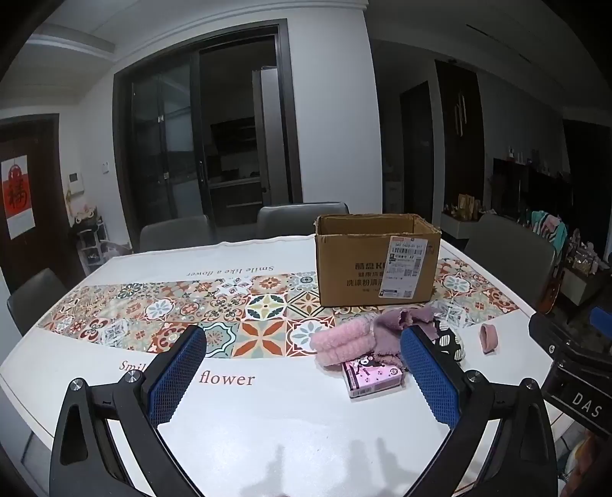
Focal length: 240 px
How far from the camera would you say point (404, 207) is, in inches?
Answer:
139.9in
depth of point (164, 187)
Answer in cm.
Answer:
164.5cm
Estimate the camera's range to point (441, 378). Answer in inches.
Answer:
2.6in
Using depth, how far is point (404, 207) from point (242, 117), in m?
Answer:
2.951m
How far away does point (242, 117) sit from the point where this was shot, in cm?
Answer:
305.3cm
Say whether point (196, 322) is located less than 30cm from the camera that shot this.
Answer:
no
